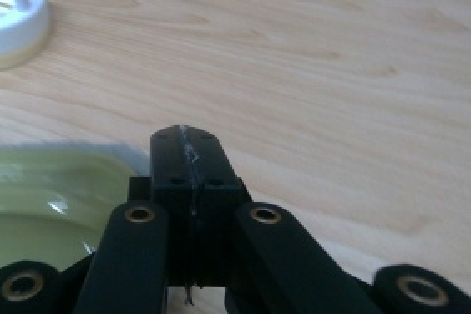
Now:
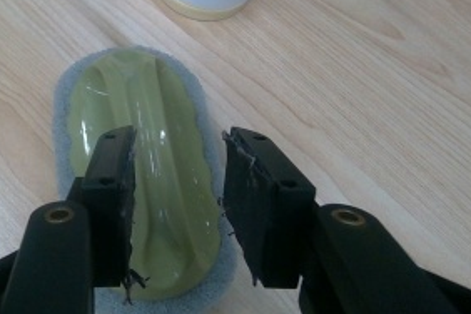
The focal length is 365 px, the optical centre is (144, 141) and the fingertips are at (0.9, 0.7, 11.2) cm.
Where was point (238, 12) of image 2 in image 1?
[42, 50]
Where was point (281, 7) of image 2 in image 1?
[84, 33]
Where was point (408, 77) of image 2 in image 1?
[226, 49]
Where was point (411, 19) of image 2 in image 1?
[209, 5]
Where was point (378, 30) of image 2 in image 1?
[184, 22]
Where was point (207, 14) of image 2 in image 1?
[6, 59]
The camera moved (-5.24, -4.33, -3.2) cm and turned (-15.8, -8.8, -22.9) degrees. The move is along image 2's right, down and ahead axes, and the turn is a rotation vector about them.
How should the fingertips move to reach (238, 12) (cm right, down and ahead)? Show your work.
In image 1: (42, 50)
Lens distortion: small
Corrected for the turn = (42, 50) rotated by (15.8, 8.8, 22.9) degrees = (159, -88)
Parallax in y = -88 - 12 = -100 px
Pixels from centre = -88 - 141 = -229 px
Depth = (focal length · move down - pixels from centre · move ahead) / parallax = (365 · (-4.33) - (-229) · (-3.2)) / (-100) = (-1580.45 - 732.8) / (-100) = -2313.25 / (-100) = 23.1 cm
Right of the camera = (x - centre x) · depth / focal length = (238 - 144) · 23.1 / 365 = 5.9 cm
Down from the camera = (y - centre y) · depth / focal length = (12 - 141) · 23.1 / 365 = -8.2 cm
Offset = (right, down, depth) - fingertips = (5.9, -8.2, 23.1) - (0.9, 0.7, 11.2) = (5.0, -8.9, 11.9) cm
Is that point where the fingertips would close? no
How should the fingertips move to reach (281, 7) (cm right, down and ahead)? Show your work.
In image 1: (84, 33)
Lens distortion: small
Corrected for the turn = (84, 33) rotated by (15.8, 8.8, 22.9) degrees = (210, -92)
Parallax in y = -92 - 7 = -99 px
Pixels from centre = -92 - 141 = -233 px
Depth = (focal length · move down - pixels from centre · move ahead) / parallax = (365 · (-4.33) - (-233) · (-3.2)) / (-99) = (-1580.45 - 745.6) / (-99) = -2326.05 / (-99) = 23.5 cm
Right of the camera = (x - centre x) · depth / focal length = (281 - 144) · 23.5 / 365 = 8.8 cm
Down from the camera = (y - centre y) · depth / focal length = (7 - 141) · 23.5 / 365 = -8.6 cm
Offset = (right, down, depth) - fingertips = (8.8, -8.6, 23.5) - (0.9, 0.7, 11.2) = (7.9, -9.3, 12.3) cm
Is that point where the fingertips would close? no
